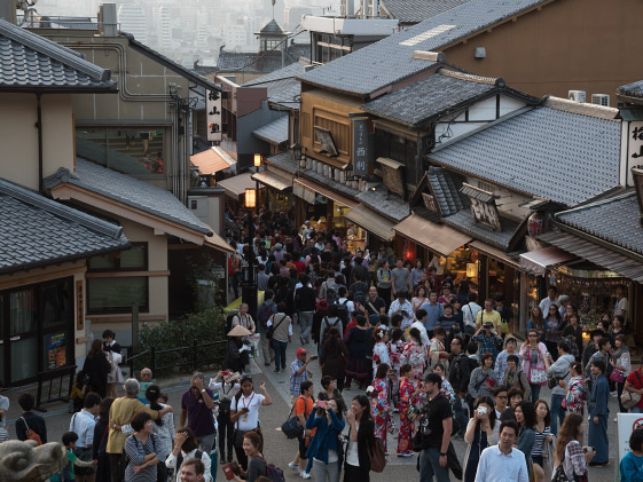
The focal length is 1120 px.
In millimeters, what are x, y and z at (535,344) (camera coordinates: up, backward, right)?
(-1570, -16977, 3261)

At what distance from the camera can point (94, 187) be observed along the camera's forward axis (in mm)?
23974

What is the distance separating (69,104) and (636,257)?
1205 centimetres

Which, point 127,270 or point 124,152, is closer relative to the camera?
point 127,270

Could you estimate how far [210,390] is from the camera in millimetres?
16034

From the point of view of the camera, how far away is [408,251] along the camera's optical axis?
109 ft

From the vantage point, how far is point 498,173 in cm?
2729

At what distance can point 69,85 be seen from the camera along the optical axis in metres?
23.1

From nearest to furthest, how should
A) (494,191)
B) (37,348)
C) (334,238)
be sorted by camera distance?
(37,348)
(494,191)
(334,238)

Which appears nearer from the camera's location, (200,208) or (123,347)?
(123,347)

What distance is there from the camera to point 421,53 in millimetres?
38134

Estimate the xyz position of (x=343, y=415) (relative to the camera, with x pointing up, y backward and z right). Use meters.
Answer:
(-2.07, -13.28, 0.26)

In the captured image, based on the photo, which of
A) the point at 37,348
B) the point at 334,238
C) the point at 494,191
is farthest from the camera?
the point at 334,238

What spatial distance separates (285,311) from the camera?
78.2 ft

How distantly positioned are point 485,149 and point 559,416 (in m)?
14.5

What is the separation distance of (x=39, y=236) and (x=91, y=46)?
1071cm

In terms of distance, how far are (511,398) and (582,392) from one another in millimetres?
2163

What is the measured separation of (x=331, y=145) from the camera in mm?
40070

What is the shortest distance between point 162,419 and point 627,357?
26.2 ft

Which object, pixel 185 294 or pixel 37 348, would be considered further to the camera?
pixel 185 294

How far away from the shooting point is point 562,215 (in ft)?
76.0

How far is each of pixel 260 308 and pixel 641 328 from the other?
7952 millimetres

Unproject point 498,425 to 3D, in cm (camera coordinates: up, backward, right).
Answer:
(-220, -1329, 210)
